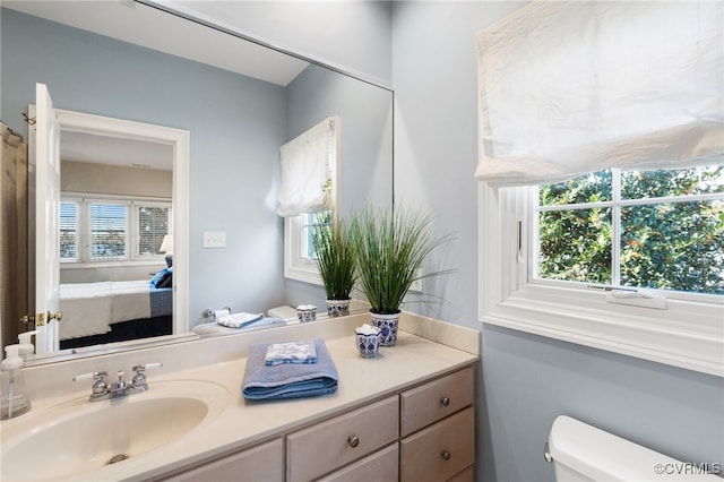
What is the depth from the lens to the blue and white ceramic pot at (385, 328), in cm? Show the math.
Edges: (385, 314), (385, 346)
True size across the view ≈ 13.4 cm
Size in the image = 346 − 314 = 32 px
Focal length ≈ 330 px
Distance = focal length × true size ÷ size in the image = 330 × 13.4 ÷ 32 = 138.2 cm
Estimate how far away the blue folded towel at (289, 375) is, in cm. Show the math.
Edges: (242, 382), (338, 374)
True size across the view ≈ 26.8 cm
Size in the image = √((338 − 242)² + (382 − 374)²) = 96 px
Distance = focal length × true size ÷ size in the image = 330 × 26.8 ÷ 96 = 92.1 cm
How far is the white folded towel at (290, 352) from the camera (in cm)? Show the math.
Edges: (264, 354), (316, 352)
True size across the view ≈ 16.6 cm
Size in the image = √((316 − 264)² + (354 − 352)²) = 52 px
Distance = focal length × true size ÷ size in the image = 330 × 16.6 ÷ 52 = 105.3 cm
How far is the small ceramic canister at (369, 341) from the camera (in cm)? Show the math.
Edges: (367, 323), (367, 358)
True size across the view ≈ 12.9 cm
Size in the image = 358 − 323 = 35 px
Distance = focal length × true size ÷ size in the image = 330 × 12.9 ÷ 35 = 121.6 cm
